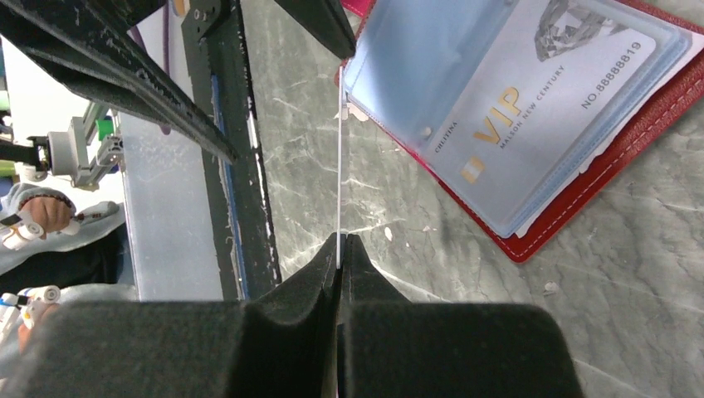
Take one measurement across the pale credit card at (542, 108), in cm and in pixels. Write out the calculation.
Physical span ≈ 5.4 cm
Endpoints: (483, 59), (579, 138)
Span in the image = √((579 - 483)² + (138 - 59)²) = 124 px
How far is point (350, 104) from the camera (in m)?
0.235
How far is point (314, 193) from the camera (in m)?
0.275
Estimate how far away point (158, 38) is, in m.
0.487
